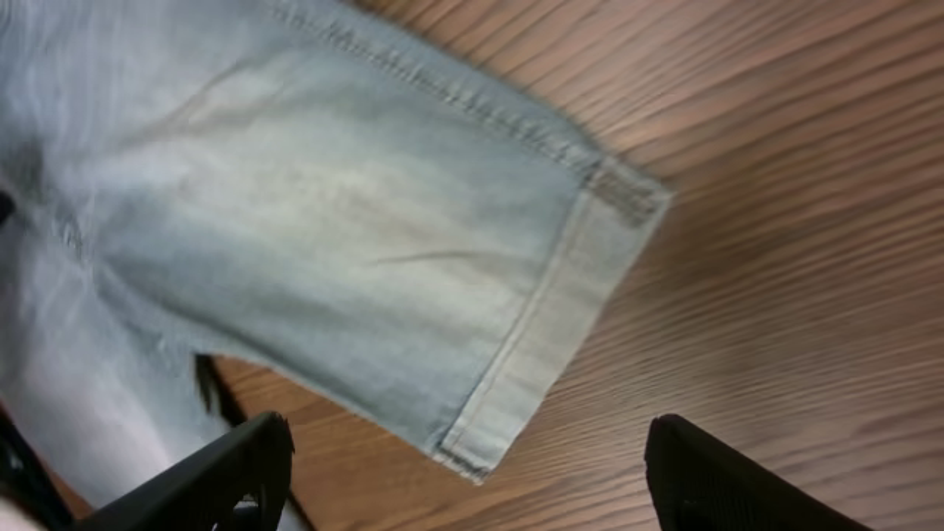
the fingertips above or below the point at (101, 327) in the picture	Below.
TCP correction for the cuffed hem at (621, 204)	0.071 m to the right, 0.004 m up.
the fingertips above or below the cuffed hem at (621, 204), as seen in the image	Below.
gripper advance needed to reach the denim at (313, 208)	0.200 m.
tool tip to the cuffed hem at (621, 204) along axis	0.143 m.
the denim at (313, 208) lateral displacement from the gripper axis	0.093 m to the left.
